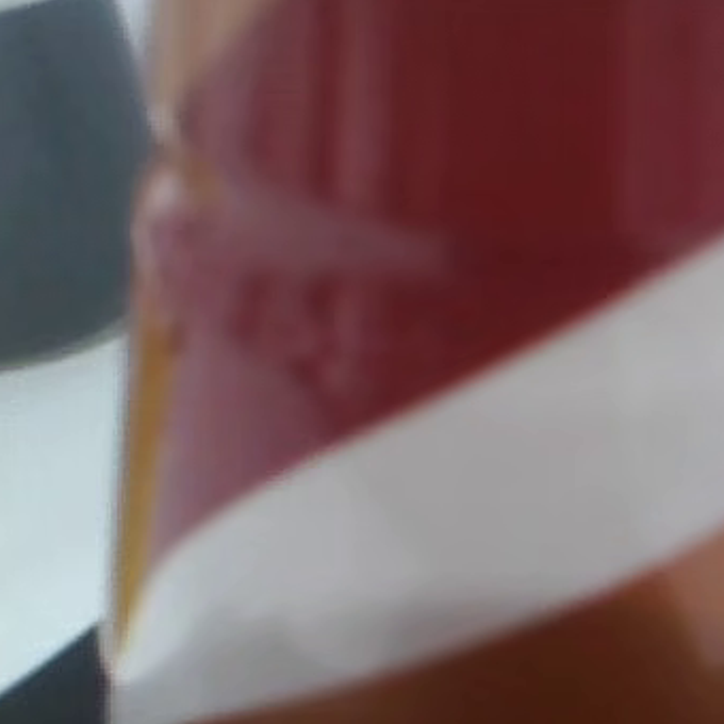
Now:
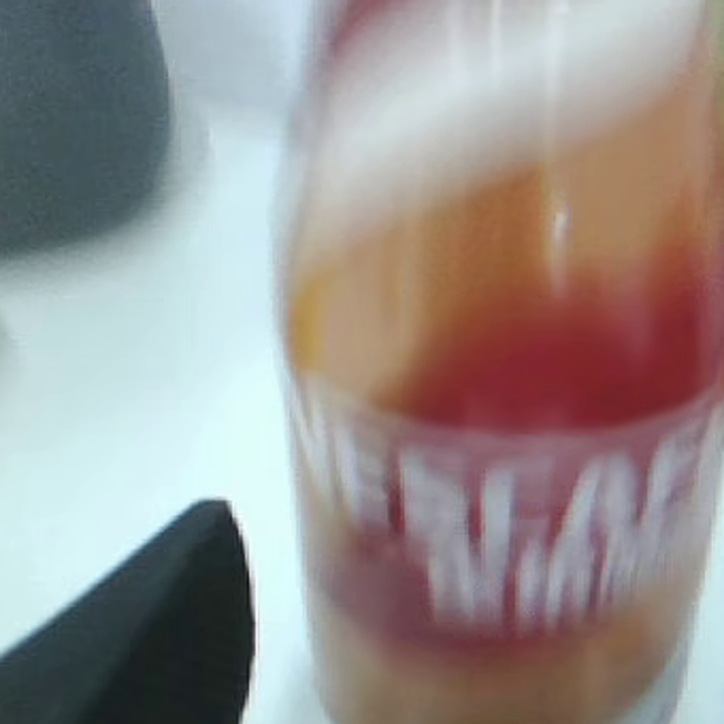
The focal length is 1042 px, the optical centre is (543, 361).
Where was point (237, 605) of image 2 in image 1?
on the gripper
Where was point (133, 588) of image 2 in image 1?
on the gripper
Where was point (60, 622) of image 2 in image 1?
on the gripper
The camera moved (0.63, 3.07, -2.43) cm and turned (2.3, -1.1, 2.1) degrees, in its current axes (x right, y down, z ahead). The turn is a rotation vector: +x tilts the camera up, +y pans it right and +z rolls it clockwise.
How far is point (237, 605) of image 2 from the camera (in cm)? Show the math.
Match in image 1: it moves with the camera, so can't triangulate
Estimated depth ≈ 11.6 cm
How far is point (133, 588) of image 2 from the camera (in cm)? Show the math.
Match in image 1: it moves with the camera, so can't triangulate
Estimated depth ≈ 9.7 cm
